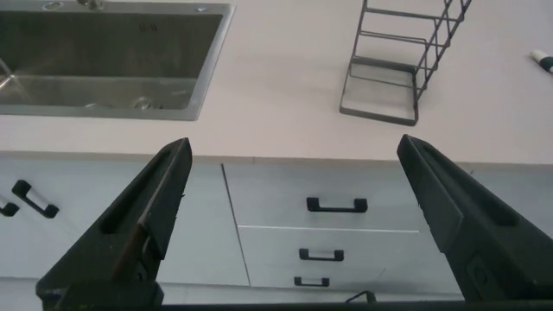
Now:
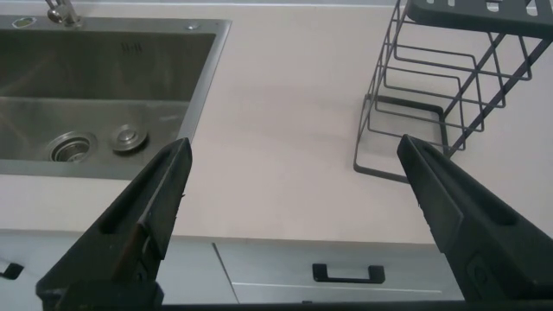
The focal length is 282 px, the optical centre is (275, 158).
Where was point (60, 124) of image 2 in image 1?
[81, 98]
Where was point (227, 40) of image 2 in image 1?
[232, 20]
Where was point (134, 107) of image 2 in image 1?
[147, 83]
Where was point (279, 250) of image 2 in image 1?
[279, 171]
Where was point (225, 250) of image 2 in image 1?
[231, 174]
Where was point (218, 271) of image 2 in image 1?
[227, 204]
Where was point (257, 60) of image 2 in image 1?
[258, 35]
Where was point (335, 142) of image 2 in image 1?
[325, 94]
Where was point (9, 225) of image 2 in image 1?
[62, 149]
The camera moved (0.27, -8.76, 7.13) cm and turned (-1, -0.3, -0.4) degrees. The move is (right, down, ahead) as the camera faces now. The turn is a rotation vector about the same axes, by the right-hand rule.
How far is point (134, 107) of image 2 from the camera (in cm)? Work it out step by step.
In image 1: (147, 83)
Lens distortion: small
With the camera's turn undone = (147, 83) rotated by (1, 0.3, 0.4) degrees = (149, 77)
Disparity in y = 77 - 107 = -30 px
Pixels from centre = 77 - 158 = -81 px
Depth = (focal length × move down - pixels from centre × move ahead) / disparity = (282 × (-8.76) - (-81) × 7.13) / (-30) = (-2470.32 - (-577.53)) / (-30) = -1892.79 / (-30) = 63.1 cm
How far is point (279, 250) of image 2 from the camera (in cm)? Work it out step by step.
In image 1: (279, 171)
Lens distortion: small
With the camera's turn undone = (279, 171) rotated by (1, 0.3, 0.4) degrees = (280, 166)
Disparity in y = 166 - 250 = -84 px
Pixels from centre = 166 - 158 = 8 px
Depth = (focal length × move down - pixels from centre × move ahead) / disparity = (282 × (-8.76) - 8 × 7.13) / (-84) = (-2470.32 - 57.04) / (-84) = -2527.36 / (-84) = 30.1 cm
